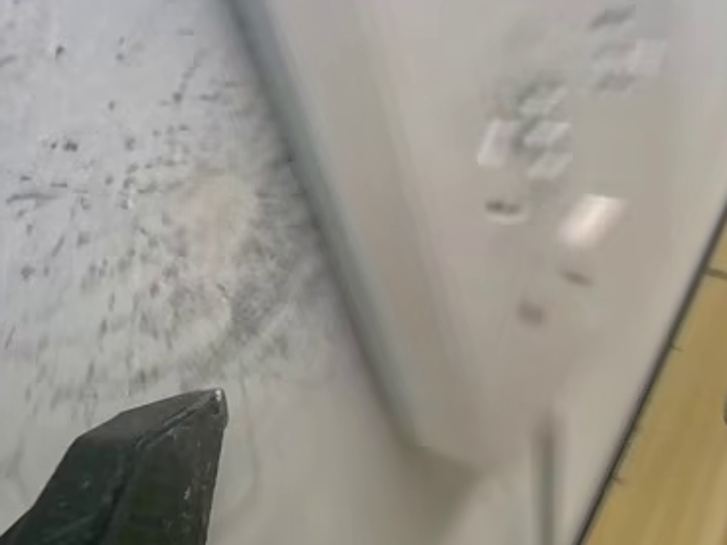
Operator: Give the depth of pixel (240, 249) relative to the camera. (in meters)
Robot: 0.122 meters.
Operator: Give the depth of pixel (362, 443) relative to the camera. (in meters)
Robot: 0.152 meters.
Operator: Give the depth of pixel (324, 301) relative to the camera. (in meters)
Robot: 0.137 meters.
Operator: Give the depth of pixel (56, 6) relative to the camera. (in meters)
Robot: 0.097 meters.
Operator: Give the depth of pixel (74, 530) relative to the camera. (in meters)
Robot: 0.066 meters.
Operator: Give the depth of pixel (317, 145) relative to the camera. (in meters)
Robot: 0.120 meters.
